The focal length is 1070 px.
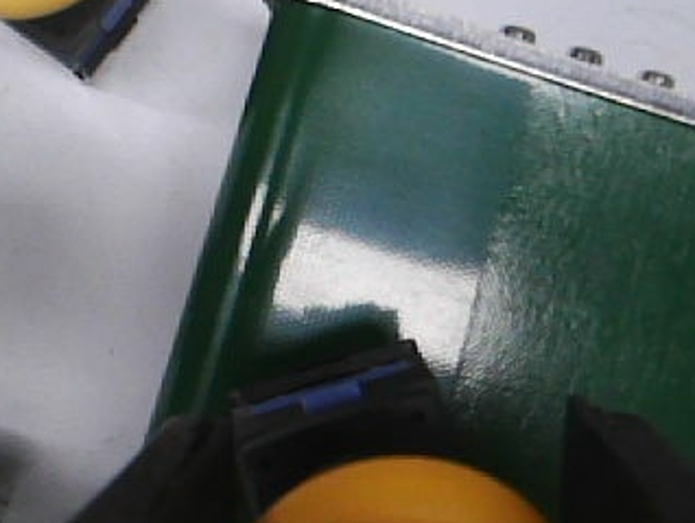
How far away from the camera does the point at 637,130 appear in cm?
19.2

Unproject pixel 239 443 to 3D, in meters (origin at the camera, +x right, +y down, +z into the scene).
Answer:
(-0.014, 0.024, 0.144)

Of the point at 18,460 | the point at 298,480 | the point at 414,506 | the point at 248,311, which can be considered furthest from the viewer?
the point at 18,460

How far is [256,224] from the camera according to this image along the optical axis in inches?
7.29

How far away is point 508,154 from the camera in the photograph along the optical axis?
18.9 cm

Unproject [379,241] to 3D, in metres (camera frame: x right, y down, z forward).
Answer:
(0.006, -0.003, 0.186)

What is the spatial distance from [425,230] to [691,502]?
9.4 centimetres

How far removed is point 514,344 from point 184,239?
0.306ft

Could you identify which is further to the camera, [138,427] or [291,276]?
[138,427]

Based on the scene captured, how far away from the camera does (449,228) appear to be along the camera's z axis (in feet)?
0.616

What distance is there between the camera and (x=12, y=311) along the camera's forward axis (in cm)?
24.7

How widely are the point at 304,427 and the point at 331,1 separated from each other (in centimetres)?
7.8

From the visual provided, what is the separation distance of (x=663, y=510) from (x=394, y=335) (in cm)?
9.3

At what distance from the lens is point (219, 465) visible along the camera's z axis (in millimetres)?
122

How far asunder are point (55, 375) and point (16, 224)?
3.5cm

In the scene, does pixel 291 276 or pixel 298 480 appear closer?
pixel 298 480

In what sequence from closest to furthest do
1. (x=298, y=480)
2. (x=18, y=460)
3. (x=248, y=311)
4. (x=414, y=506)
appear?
(x=414, y=506) < (x=298, y=480) < (x=248, y=311) < (x=18, y=460)

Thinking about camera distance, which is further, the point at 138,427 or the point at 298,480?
the point at 138,427

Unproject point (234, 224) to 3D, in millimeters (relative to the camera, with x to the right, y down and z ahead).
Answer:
(-19, -6, 187)

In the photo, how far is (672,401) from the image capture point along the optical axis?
7.66 inches

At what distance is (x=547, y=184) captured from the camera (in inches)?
7.49

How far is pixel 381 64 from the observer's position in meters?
0.185
